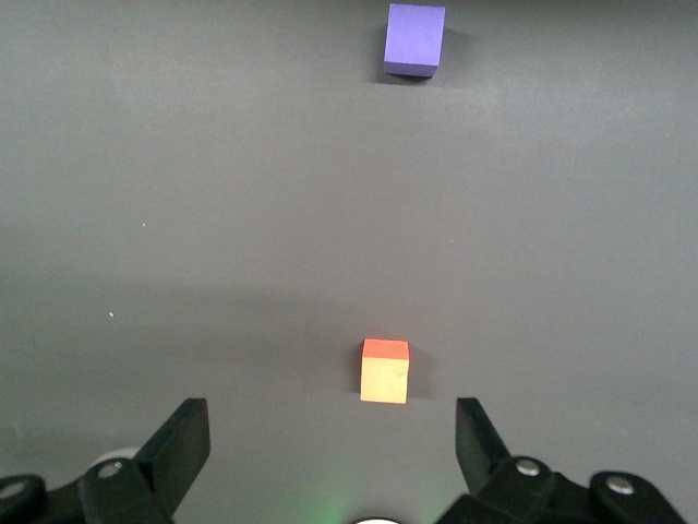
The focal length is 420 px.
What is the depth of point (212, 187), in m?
0.577
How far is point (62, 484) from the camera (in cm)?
70.7
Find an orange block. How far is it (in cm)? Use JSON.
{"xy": [386, 357], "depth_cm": 56.7}
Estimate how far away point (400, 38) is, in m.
0.463
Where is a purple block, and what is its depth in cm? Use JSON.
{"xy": [416, 26], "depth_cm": 45.9}
